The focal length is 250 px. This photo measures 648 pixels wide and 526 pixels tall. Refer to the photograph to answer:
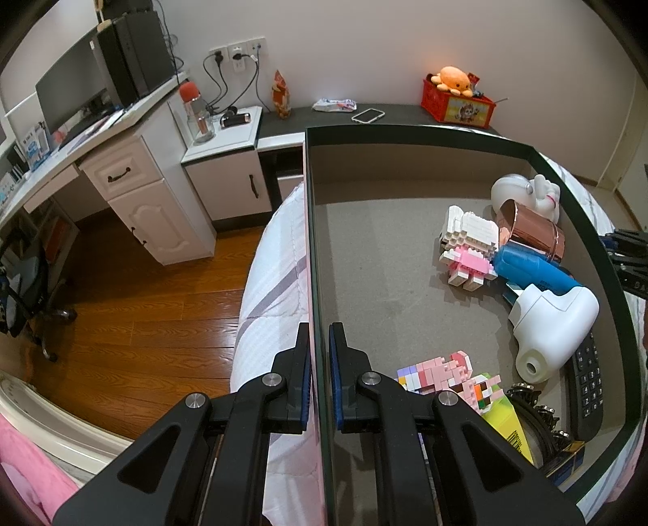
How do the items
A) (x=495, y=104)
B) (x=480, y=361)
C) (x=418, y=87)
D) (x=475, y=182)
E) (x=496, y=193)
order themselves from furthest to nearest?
(x=418, y=87) > (x=495, y=104) > (x=475, y=182) > (x=496, y=193) > (x=480, y=361)

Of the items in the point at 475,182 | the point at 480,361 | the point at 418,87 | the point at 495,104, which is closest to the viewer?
the point at 480,361

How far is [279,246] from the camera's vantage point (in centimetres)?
18.1

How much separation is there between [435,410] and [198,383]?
93.4 centimetres

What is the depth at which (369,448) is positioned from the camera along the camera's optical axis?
100 mm

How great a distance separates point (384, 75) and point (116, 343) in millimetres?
1766

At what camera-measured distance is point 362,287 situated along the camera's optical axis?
0.497ft

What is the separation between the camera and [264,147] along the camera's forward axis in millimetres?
808

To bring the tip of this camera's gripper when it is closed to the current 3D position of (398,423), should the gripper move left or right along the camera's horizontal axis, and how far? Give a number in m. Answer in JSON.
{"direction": "right", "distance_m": 0.023}

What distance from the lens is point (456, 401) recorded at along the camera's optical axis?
6.1 cm

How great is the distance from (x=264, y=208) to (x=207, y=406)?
105.3cm

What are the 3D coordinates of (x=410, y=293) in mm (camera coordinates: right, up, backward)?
(57, -17, -147)

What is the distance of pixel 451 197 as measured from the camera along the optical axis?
186 millimetres

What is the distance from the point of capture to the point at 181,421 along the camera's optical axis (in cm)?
5.2

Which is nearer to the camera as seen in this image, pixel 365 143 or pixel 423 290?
pixel 423 290

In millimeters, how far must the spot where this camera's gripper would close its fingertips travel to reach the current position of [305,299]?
27

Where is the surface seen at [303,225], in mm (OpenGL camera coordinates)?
(-11, 30, -186)

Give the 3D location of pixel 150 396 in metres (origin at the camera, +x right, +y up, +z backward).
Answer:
(-0.667, -0.521, -0.728)

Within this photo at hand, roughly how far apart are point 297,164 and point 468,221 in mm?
839

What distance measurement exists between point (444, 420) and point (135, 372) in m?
1.160

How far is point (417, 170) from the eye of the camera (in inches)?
7.40

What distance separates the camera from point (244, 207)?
103.0 centimetres

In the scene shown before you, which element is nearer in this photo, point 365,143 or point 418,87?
point 365,143

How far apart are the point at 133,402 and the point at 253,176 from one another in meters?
1.065

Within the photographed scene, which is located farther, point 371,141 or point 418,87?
point 418,87

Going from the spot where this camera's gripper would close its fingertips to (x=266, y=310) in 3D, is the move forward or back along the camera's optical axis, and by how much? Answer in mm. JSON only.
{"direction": "forward", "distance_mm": 22}

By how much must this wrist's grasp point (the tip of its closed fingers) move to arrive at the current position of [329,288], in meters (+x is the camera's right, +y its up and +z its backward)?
(0.008, 0.021, -0.022)
